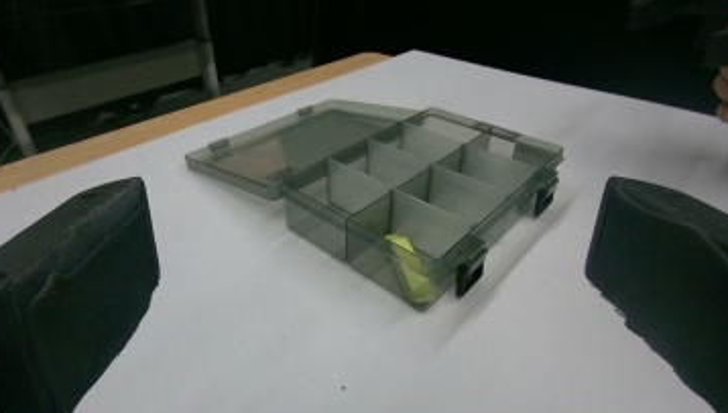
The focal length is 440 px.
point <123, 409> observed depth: 0.206 m
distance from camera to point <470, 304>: 0.275 m
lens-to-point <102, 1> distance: 1.762 m
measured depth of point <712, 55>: 0.314 m
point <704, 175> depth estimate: 0.420 m
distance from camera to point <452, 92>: 0.588 m
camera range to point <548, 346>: 0.250 m
